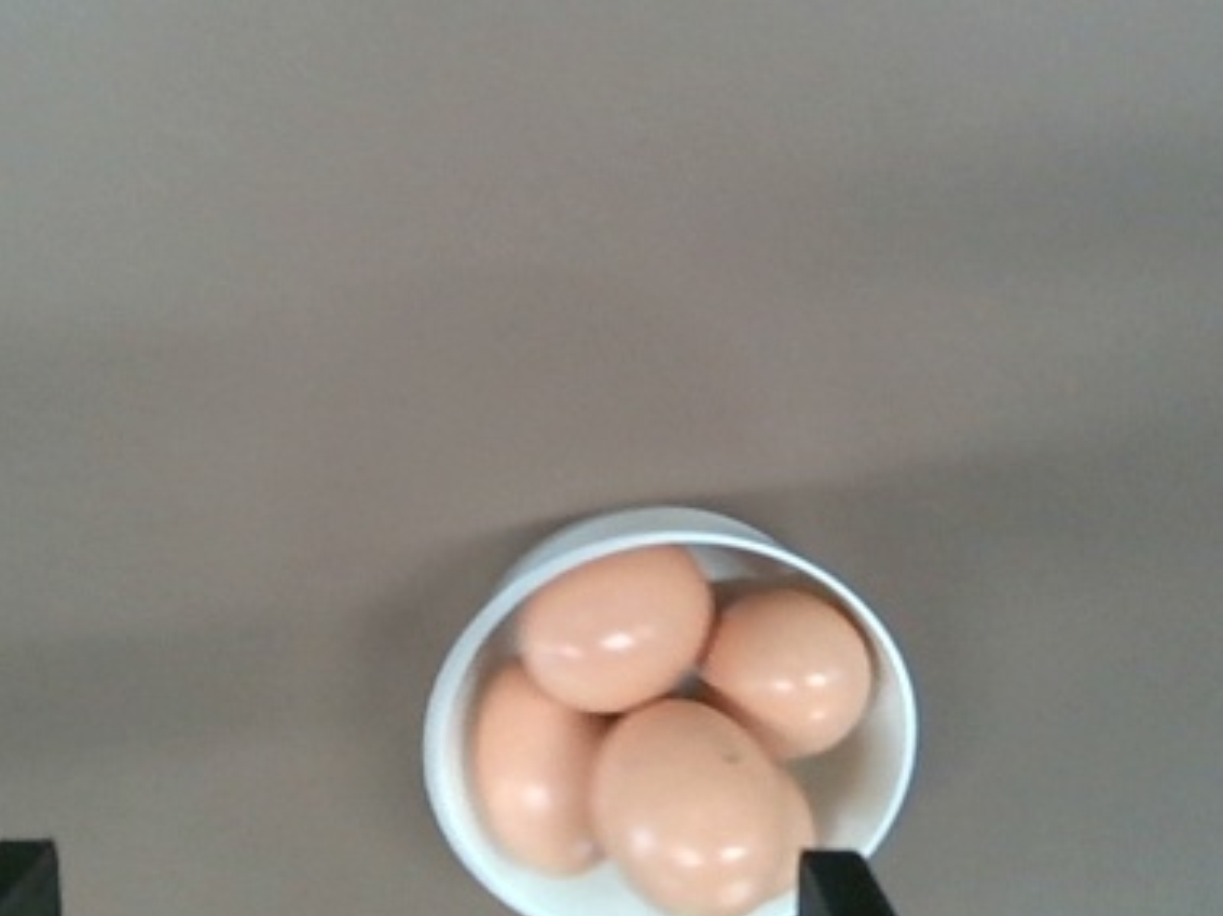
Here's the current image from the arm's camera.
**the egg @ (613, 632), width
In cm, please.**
Approx. 4.9 centimeters.

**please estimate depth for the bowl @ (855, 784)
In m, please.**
Approx. 0.334 meters.

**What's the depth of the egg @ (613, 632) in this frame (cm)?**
Approx. 30.4 centimeters.

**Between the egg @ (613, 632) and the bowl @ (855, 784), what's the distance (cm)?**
Approx. 8.7 centimeters.

